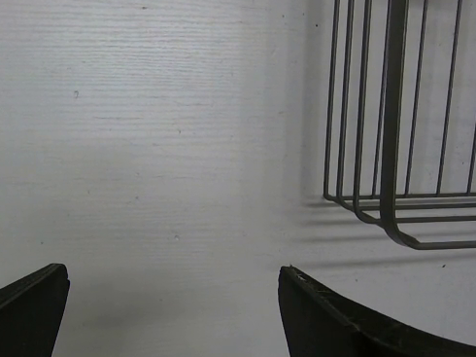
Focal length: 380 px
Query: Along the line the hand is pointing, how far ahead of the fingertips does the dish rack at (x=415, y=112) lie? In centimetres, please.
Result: 19.4 cm
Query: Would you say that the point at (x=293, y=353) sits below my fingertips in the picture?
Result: yes
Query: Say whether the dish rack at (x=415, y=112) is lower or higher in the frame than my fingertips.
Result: higher
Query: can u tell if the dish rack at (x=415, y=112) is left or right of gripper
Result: right
